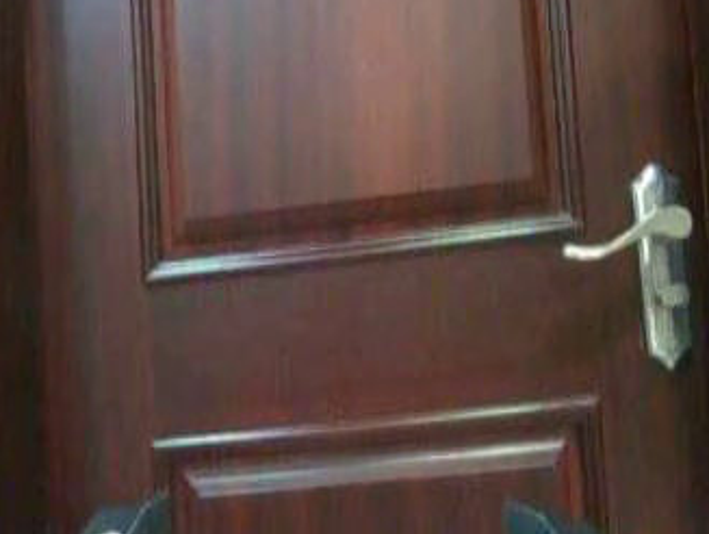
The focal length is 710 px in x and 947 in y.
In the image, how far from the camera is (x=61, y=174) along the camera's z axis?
0.71m

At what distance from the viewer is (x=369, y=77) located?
72.1cm

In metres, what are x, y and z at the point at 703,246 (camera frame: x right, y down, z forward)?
(0.332, -0.015, 0.692)

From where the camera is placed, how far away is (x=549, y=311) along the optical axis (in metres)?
0.70

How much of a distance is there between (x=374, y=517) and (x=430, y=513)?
0.06 meters

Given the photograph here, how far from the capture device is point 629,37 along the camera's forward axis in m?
0.72

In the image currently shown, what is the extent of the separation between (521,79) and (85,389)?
0.50 m

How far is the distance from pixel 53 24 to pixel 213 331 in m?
0.30

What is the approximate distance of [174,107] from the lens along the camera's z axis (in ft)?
2.36

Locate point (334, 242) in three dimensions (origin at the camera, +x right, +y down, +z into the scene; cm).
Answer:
(-2.0, -1.9, 71.0)

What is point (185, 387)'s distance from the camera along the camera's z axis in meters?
0.70

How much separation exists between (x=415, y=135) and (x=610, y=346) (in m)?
0.24

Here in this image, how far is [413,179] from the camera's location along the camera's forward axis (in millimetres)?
714

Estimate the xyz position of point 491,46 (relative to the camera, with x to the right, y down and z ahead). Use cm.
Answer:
(13.7, -16.6, 72.1)

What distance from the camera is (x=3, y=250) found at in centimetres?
63.9

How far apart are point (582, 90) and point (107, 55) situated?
487mm

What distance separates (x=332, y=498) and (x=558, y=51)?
0.40 metres

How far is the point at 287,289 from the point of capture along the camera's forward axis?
708mm
